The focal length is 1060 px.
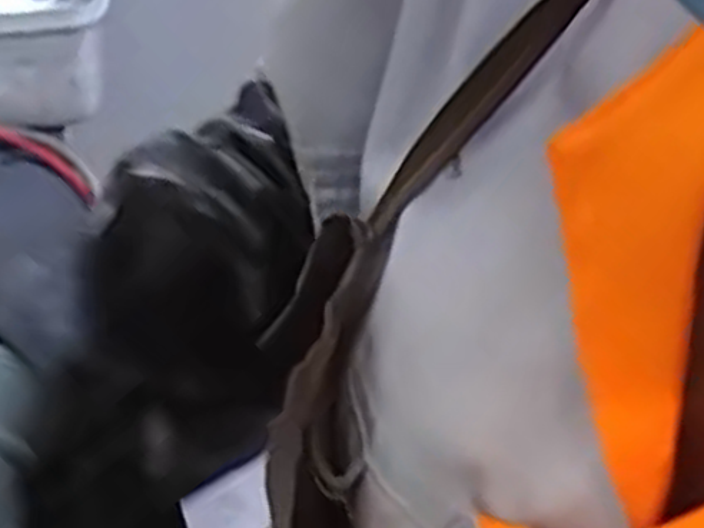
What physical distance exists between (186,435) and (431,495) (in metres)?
0.145

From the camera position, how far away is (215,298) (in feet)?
1.128

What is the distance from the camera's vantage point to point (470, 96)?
228mm

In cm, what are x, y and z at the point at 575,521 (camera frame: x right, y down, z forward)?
(4.1, 4.7, 19.3)

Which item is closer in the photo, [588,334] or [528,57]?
[588,334]

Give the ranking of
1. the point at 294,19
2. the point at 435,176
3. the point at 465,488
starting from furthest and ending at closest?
the point at 294,19
the point at 435,176
the point at 465,488

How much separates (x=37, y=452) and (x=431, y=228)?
4.92 inches

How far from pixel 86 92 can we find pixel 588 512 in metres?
0.431

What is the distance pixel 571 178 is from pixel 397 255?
52mm

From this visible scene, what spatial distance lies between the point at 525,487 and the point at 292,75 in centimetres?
12.7

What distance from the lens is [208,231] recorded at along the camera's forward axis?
35.2cm

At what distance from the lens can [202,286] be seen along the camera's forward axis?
1.124 ft

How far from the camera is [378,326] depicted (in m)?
0.231

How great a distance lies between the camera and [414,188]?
0.785 feet

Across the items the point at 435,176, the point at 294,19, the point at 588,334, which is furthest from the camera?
the point at 294,19

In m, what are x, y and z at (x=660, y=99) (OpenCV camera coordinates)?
(0.052, -0.027, 0.186)

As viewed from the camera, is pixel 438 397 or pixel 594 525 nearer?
pixel 594 525

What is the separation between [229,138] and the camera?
0.377 metres

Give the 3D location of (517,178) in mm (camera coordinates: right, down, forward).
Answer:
(33, -17, 217)

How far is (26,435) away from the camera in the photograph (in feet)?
0.906

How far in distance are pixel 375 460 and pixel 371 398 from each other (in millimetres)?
14

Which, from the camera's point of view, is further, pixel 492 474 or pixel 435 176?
pixel 435 176

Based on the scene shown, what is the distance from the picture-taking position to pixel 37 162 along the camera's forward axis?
0.539 m
